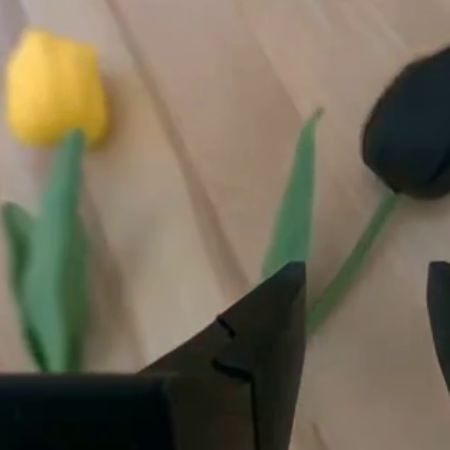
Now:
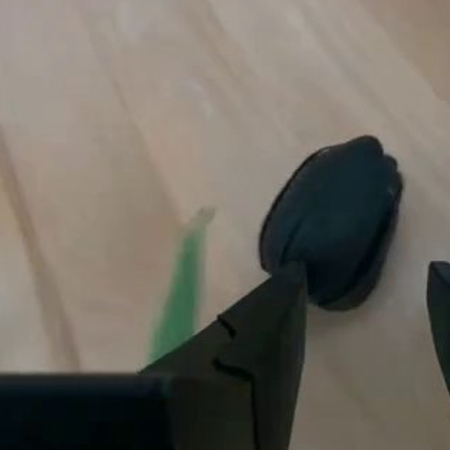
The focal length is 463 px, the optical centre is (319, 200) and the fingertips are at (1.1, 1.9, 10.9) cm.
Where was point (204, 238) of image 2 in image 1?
[314, 135]
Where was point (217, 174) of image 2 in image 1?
[329, 75]
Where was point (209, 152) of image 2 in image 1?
[322, 57]
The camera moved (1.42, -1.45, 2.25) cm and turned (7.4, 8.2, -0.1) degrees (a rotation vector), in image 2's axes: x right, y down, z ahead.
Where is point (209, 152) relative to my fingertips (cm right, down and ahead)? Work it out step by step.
In image 1: (322, 57)
Lens distortion: small
With the camera's turn undone = (322, 57) rotated by (-7.4, -8.2, 0.1) degrees = (256, 119)
Disparity in x = 256 - 209 = 47 px
Pixels from centre = 256 - 319 = -63 px
Depth = (focal length * move right - pixels from centre * move ahead) / disparity = (463 * 1.42 - (-63) * 2.25) / 47 = (657.46 - (-141.75)) / 47 = 799.21 / 47 = 17.0 cm
Right of the camera = (x - centre x) * depth / focal length = (209 - 319) * 17.0 / 463 = -4.0 cm
Down from the camera = (y - centre y) * depth / focal length = (152 - 200) * 17.0 / 463 = -1.8 cm
Offset = (right, down, depth) - fingertips = (-4.0, -1.8, 17.0) - (1.1, 1.9, 10.9) = (-5.1, -3.7, 6.1) cm
Is that point where the fingertips would close? no
